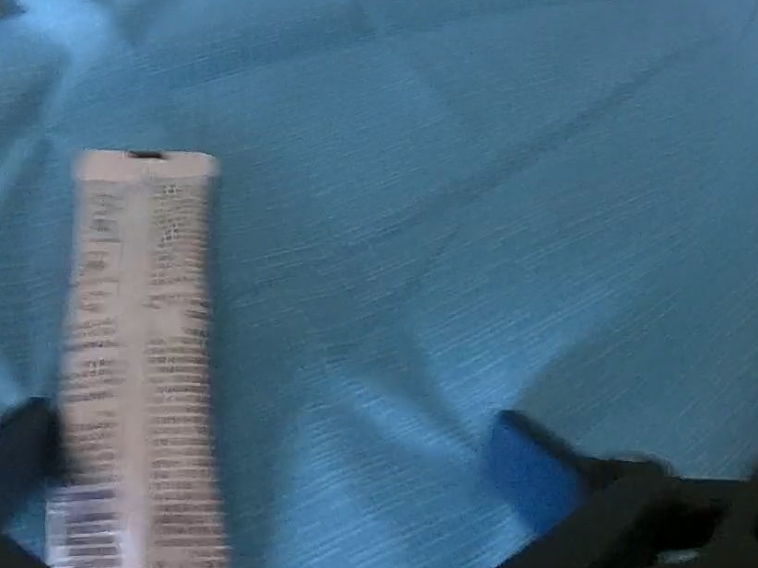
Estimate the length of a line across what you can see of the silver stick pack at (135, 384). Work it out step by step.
True size ≈ 3.5 cm
Endpoints: (60, 384), (208, 384)
Apparent size = 208 - 60 = 148 px
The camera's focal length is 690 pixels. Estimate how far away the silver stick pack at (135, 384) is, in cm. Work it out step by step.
Distance from the camera = focal length * true size / apparent size = 690 * 3.5 / 148 = 16.3 cm
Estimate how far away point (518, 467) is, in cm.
11.0
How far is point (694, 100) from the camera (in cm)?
24.7
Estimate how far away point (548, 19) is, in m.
0.274
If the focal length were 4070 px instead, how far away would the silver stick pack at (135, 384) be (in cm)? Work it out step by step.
Distance from the camera = focal length * true size / apparent size = 4070 * 3.5 / 148 = 96.2 cm
